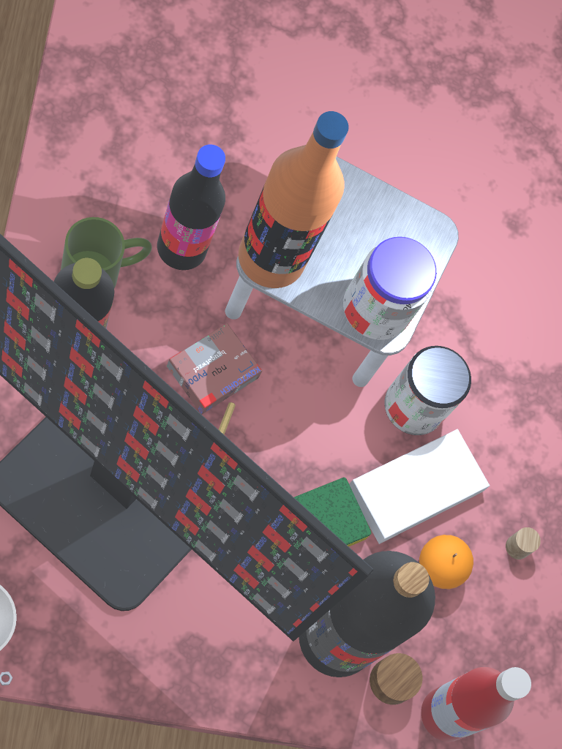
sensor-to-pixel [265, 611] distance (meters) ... 1.60
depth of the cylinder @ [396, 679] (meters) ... 1.69
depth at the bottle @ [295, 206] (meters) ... 1.53
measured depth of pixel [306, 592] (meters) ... 1.46
